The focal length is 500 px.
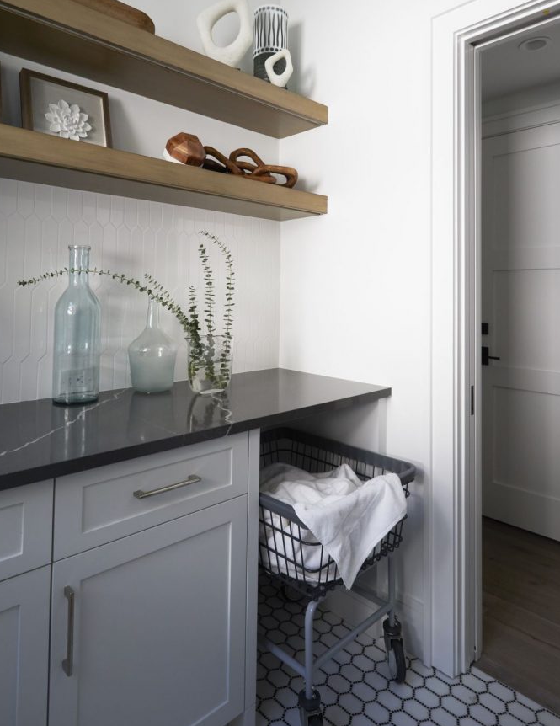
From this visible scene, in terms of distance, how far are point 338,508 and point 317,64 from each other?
1719 mm

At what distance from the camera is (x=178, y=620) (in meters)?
1.22

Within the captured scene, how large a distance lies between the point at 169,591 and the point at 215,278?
45.4 inches

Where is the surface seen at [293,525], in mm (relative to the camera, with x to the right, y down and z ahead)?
(36, 434, 1373)

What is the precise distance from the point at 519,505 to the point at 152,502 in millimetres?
2276

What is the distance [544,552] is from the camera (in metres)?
2.50

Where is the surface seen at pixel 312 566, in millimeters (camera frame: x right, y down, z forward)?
(87, 537, 1358)

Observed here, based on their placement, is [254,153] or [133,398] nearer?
[133,398]

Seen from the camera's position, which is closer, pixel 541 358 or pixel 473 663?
pixel 473 663

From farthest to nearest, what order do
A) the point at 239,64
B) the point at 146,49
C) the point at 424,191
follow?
the point at 239,64 > the point at 424,191 > the point at 146,49

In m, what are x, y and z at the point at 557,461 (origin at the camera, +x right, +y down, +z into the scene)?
(1.42, 0.50, 2.60)

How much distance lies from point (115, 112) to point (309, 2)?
101 cm

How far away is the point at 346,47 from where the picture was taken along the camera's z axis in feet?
6.15

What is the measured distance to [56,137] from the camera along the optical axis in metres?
1.26

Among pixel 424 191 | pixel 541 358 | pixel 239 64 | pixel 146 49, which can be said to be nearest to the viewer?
pixel 146 49

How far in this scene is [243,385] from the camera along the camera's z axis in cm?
182

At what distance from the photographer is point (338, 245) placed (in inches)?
77.2

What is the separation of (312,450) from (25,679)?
126 cm

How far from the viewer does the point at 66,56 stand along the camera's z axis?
55.0 inches

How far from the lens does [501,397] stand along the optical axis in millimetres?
2796

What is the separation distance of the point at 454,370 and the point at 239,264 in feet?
3.09

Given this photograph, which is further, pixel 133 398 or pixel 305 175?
pixel 305 175

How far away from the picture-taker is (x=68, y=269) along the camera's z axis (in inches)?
57.9
